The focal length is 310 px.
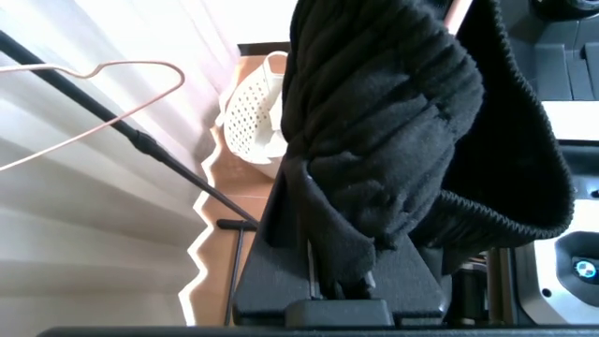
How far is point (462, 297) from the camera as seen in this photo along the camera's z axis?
866mm

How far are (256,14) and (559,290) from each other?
59.91 inches

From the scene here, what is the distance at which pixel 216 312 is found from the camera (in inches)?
48.73

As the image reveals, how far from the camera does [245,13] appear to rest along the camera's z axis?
4.566ft

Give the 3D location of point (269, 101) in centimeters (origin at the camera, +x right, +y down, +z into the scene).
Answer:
(-11.9, -29.1, 131.7)

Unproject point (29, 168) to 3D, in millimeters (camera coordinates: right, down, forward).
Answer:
(-554, 0, 625)

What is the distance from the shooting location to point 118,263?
2.908 ft

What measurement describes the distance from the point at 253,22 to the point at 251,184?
0.77 meters

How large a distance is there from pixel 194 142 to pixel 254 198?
1.282 ft

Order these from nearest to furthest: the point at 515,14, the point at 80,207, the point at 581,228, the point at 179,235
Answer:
the point at 581,228
the point at 515,14
the point at 80,207
the point at 179,235

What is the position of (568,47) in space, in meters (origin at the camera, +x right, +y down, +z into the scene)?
(0.341, -0.153, 0.378)

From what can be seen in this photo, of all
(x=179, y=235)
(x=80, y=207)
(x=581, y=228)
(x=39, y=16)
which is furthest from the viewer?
(x=179, y=235)

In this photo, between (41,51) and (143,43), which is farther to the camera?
(143,43)

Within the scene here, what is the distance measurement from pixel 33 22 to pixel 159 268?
789 millimetres

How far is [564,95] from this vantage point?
35.6 cm

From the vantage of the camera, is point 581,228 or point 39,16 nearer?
point 581,228

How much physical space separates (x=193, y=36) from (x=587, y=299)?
1.16 m

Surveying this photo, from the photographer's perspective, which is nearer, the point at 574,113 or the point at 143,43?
the point at 574,113

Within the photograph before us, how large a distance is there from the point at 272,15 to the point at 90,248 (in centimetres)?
131.9

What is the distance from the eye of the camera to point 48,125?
0.65m

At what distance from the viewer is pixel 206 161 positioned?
1.24m

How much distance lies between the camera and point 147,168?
3.096ft

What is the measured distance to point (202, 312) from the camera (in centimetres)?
125.1
